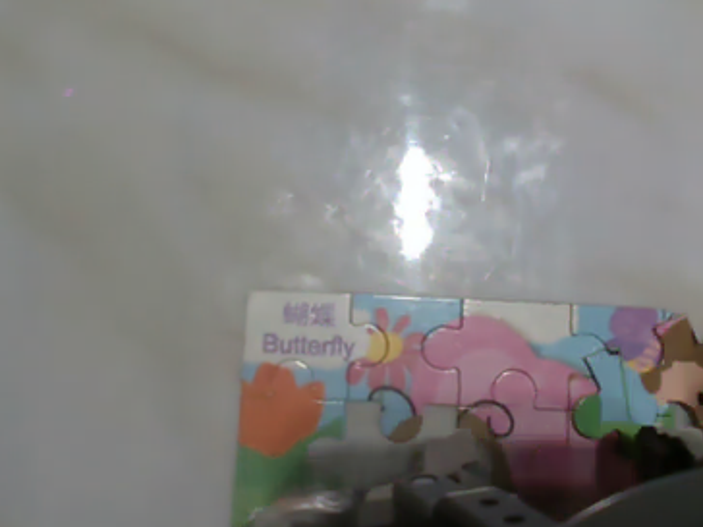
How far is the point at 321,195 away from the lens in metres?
0.262

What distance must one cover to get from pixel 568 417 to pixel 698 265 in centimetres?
6.1

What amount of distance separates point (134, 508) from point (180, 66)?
0.428ft

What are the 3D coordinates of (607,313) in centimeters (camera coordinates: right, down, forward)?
(7.6, 1.5, 25.7)

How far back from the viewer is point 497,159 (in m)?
0.262

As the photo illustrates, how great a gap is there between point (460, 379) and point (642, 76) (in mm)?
108

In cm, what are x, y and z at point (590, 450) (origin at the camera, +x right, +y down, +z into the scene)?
(6.9, 5.5, 25.2)

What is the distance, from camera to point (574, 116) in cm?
26.2

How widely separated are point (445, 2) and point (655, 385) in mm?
131

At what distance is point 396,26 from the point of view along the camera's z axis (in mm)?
265

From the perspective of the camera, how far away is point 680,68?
26.3cm

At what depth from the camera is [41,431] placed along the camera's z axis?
26.0 centimetres

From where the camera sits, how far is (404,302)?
0.847ft

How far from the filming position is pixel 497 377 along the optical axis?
0.256 meters

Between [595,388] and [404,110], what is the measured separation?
101 millimetres

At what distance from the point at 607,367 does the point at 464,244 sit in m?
0.056

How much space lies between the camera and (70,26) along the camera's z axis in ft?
0.875

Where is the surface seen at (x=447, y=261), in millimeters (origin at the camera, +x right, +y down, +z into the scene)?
(29, -1, 260)
